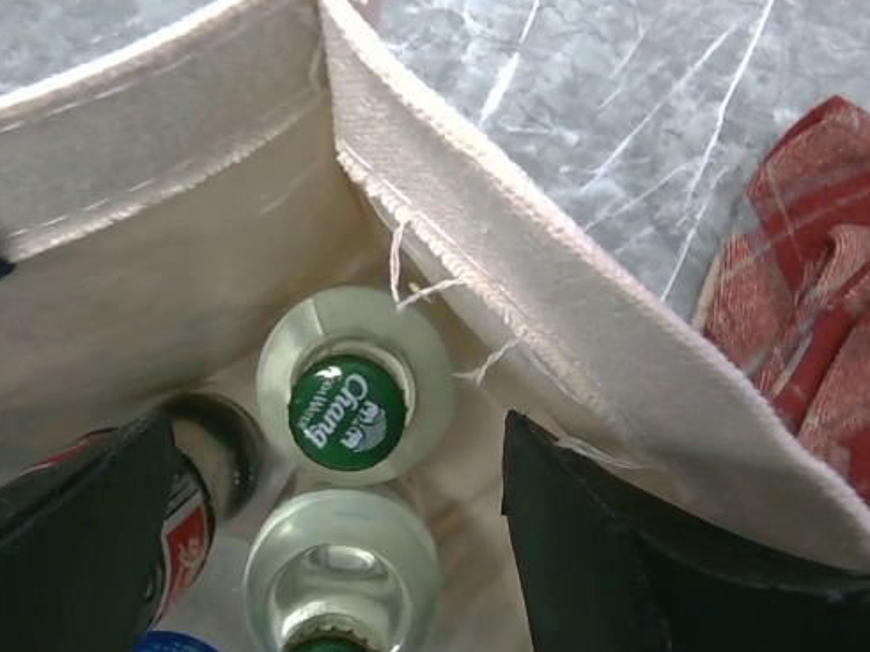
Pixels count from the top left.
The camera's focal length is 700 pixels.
**To keep away from the dark red-labelled bottle at <197, 507>, should the gripper head left or head right?**
right

**Which horizontal direction in the frame leads the dark red-labelled bottle at <197, 507> to the red plaid cloth at <823, 277>?**
right

**If the gripper moves 9 cm straight forward, do its fingertips overshoot the position level with the red plaid cloth at <823, 277>? (yes/no)**
No.

**Within the camera frame, is the dark red-labelled bottle at <197, 507> situated up or down from the red plaid cloth at <823, 277>?**
down

**If we drive the gripper forward 3.6 cm, do the fingertips go past the point where they'd be even with the dark red-labelled bottle at <197, 507>? (yes/no)**
Yes.

